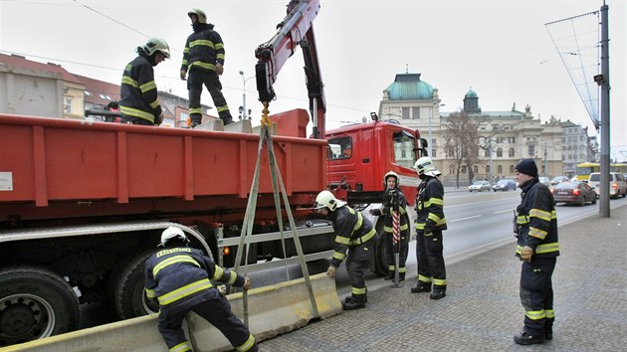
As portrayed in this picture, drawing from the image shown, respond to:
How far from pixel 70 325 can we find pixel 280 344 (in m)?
1.90

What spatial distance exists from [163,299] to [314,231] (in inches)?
108

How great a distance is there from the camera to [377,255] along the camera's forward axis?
21.5ft

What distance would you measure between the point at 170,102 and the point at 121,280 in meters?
20.3

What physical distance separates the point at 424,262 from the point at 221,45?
13.6ft

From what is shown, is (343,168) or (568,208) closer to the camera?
(343,168)

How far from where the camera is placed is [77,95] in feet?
23.0

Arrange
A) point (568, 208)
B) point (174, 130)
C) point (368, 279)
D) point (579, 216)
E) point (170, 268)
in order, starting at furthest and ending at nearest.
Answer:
point (568, 208) → point (579, 216) → point (368, 279) → point (174, 130) → point (170, 268)

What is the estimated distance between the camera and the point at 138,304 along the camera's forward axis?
13.0 feet

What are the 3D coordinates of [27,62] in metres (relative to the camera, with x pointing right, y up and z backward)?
(-4.65, 1.85, -6.45)

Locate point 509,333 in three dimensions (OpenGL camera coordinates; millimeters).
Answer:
(1995, -1609, -4047)

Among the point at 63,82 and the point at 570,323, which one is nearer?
the point at 570,323

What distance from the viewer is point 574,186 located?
20562 millimetres

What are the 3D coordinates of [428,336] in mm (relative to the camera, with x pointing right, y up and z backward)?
(1155, -1615, -3986)

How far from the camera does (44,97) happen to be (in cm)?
444

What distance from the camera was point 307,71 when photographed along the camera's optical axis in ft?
23.9

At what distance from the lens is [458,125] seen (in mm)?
60062

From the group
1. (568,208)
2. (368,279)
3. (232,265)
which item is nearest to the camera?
(232,265)

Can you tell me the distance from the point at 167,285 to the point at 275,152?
89.7 inches

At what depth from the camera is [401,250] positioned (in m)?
6.31

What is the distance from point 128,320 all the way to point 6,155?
1.66 metres

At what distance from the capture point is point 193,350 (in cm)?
355

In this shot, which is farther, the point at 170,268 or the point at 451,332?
the point at 451,332
